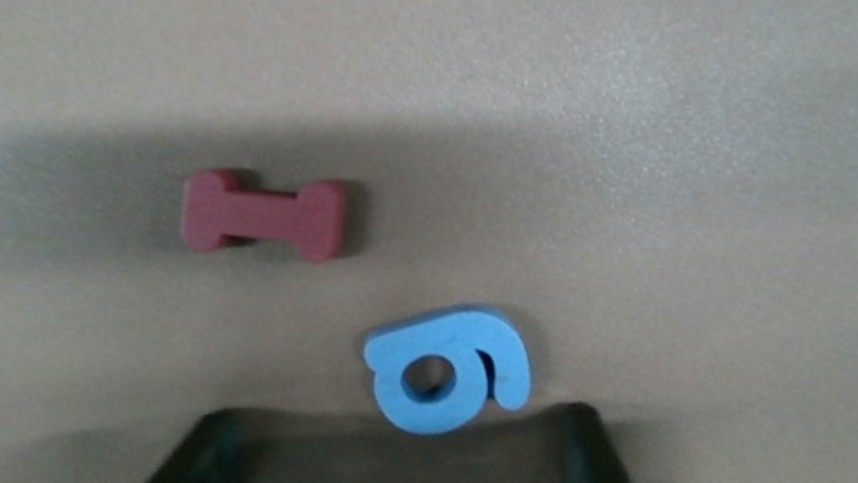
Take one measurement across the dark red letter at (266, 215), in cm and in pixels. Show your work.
True span: about 3.3 cm
Edges: (183, 207), (343, 223)
Span in the image = sqrt((343 - 183)^2 + (223 - 207)^2) = 161 px
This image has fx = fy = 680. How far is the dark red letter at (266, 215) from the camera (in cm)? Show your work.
Distance = focal length * true span / span in the image = 680 * 3.3 / 161 = 13.9 cm
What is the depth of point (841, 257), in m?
0.151
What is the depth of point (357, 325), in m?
0.149
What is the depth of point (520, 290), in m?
0.150
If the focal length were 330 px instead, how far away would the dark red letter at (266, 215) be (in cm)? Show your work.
Distance = focal length * true span / span in the image = 330 * 3.3 / 161 = 6.8 cm
